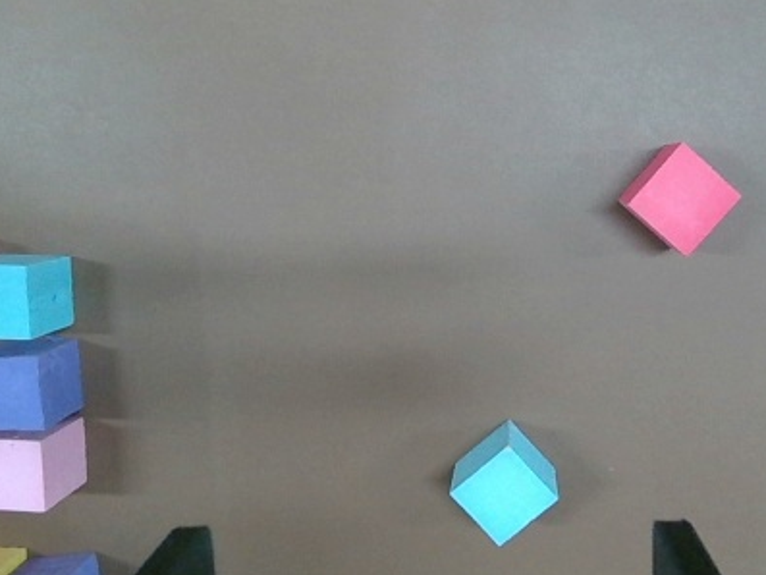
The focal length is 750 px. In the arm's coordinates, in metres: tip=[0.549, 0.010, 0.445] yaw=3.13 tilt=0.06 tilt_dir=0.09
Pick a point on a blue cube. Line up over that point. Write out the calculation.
Blue cube: pixel (504, 485)
Where the gripper would land: (498, 267)
Offset right in the picture ~ 0.005 m
Offset up in the picture ~ -0.160 m
Picture right, in the arm's axes = (cos(yaw), sin(yaw)) = (cos(3.13), sin(3.13)) = (-1.000, 0.012)
Picture up, in the arm's axes = (-sin(yaw), cos(yaw)) = (-0.012, -1.000)
Move = offset right * picture right + offset up * picture up = 0.005 * (-1.000, 0.012) + (-0.160) * (-0.012, -1.000) = (-0.003, 0.160) m
Goal = tip + move = (0.549, 0.010) + (-0.003, 0.160) = (0.546, 0.170) m
Distance to move = sqrt((-0.003)**2 + 0.160**2) = 0.160 m
Lined up to begin with (within 0.02 m)? 0.160 >= 0.02, so no
